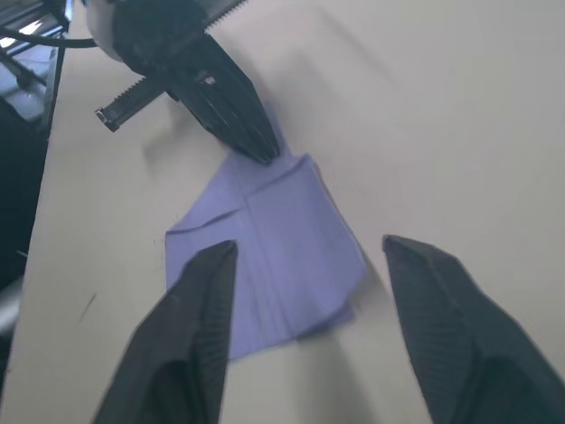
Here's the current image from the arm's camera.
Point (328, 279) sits 15 centimeters from the camera.
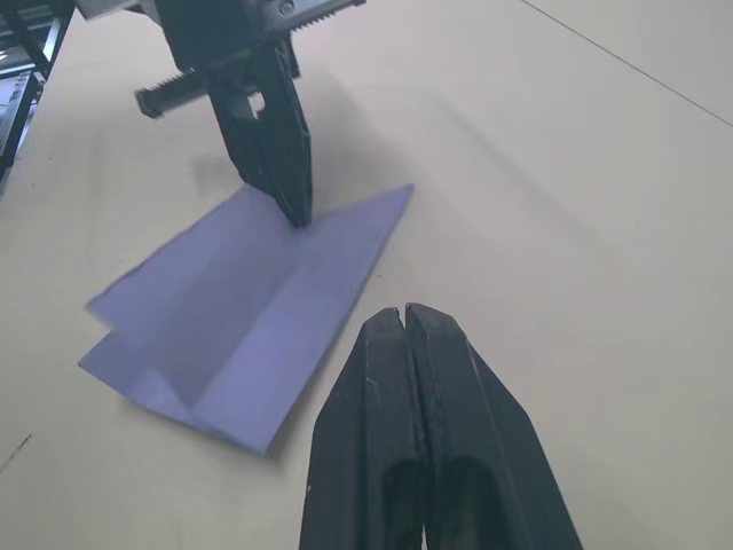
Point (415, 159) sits 23 centimeters from the camera.
